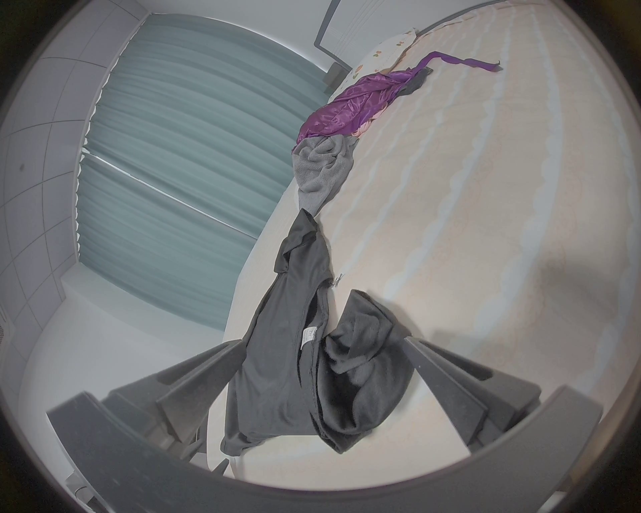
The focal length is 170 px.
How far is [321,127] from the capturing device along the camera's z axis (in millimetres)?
385

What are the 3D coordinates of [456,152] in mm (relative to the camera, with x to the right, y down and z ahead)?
(141, -108, 133)

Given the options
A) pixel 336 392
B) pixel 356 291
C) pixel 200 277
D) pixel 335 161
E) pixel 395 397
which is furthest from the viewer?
pixel 200 277

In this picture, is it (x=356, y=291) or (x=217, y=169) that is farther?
(x=217, y=169)

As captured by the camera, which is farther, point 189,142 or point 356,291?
point 189,142

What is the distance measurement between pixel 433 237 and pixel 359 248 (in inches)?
3.75

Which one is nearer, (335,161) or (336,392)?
(336,392)

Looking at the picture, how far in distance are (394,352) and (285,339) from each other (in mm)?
199

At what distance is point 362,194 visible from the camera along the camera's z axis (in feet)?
0.857

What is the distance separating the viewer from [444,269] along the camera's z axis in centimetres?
11.5

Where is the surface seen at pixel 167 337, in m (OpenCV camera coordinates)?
(-1.961, 1.027, 1.652)

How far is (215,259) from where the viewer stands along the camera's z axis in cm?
170.1

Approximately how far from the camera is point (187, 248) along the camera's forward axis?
1.560m

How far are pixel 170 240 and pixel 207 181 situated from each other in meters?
0.774

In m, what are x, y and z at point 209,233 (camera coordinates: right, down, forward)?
(-1.109, -0.240, 1.556)

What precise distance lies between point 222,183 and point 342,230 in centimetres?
157.0

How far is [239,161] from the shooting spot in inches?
51.98

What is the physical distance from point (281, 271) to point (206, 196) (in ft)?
5.003

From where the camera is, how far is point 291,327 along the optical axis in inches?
9.56

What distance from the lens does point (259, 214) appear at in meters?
1.603

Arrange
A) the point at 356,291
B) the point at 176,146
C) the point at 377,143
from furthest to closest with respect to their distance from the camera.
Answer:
1. the point at 176,146
2. the point at 377,143
3. the point at 356,291

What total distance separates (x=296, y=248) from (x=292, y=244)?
0.053 ft

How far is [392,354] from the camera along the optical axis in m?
0.113
